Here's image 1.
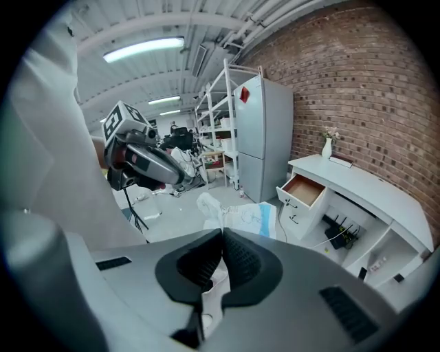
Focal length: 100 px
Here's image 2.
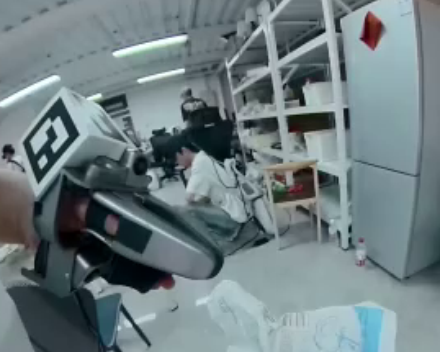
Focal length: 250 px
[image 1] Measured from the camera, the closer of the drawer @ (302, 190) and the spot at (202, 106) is the drawer @ (302, 190).
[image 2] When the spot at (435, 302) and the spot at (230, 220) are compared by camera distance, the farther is the spot at (230, 220).
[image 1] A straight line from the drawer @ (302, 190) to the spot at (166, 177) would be 4 ft long.
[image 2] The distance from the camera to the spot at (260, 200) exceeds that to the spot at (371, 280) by 3 ft.
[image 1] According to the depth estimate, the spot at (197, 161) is 7 ft from the camera.
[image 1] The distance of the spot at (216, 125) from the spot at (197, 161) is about 4 ft.
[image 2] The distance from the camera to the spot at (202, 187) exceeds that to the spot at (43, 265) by 6 ft.
